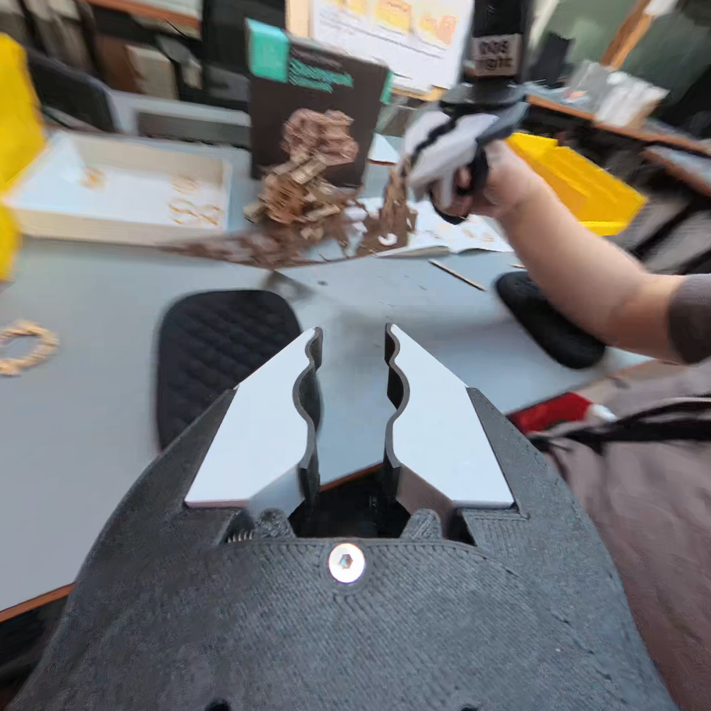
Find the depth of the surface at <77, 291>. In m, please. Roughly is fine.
Roughly 0.28 meters.

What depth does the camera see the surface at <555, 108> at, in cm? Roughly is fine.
Roughly 216 centimeters.

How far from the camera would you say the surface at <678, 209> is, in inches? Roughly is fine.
Roughly 54 inches.

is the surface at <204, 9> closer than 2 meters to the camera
Yes.

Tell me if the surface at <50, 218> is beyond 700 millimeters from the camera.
No.

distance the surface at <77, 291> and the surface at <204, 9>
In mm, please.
Roughly 1232 millimeters.

